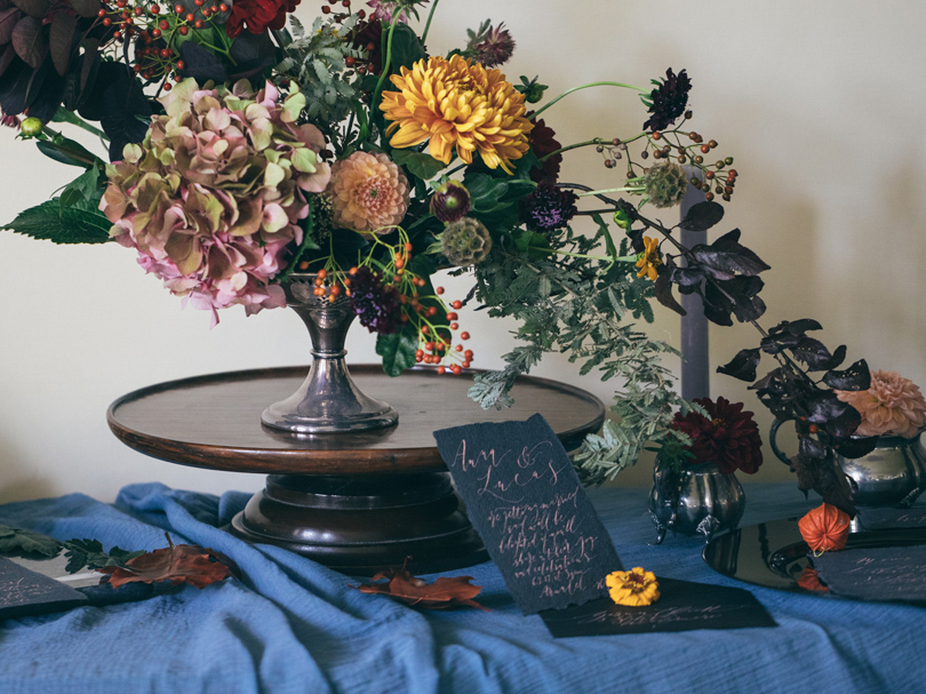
**Question:** Let me know the length of the wooden cake stand. Use meters.
**Answer:** 0.306

**Question:** So how far away from us is the small silver vase at pixel x=894, y=464 in this picture in meters?
**Answer:** 0.925

